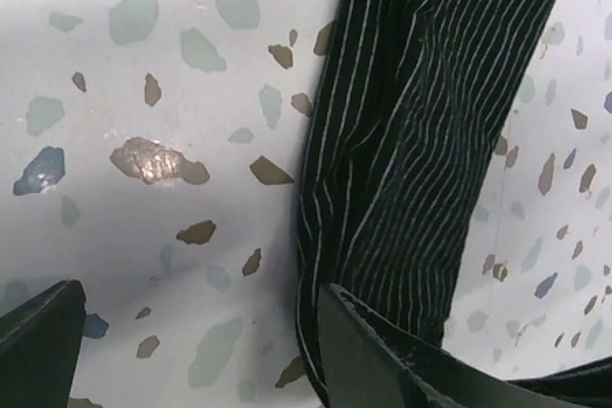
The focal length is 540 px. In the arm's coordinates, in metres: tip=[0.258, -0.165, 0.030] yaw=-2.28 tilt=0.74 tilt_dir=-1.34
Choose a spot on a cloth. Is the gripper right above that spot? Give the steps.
Cloth: pixel (440, 80)
Going straight down, the gripper lands at: (170, 268)
Offset right in the image ≈ 0.103 m
Offset up in the image ≈ 0.057 m
Image right, in the arm's axes = (cos(yaw), sin(yaw)) = (cos(-2.28), sin(-2.28)) = (-0.651, -0.759)
Image up, in the arm's axes = (-sin(yaw), cos(yaw)) = (0.759, -0.651)
Move = offset right · image right + offset up · image up = 0.103 · (-0.651, -0.759) + 0.057 · (0.759, -0.651) = (-0.024, -0.115) m
Target = tip + move = (0.258, -0.165) + (-0.024, -0.115) = (0.234, -0.280) m
Length of the move = √((-0.024)² + (-0.115)²) = 0.117 m
Lined up (within 0.02 m)? 0.117 ≥ 0.02, so no
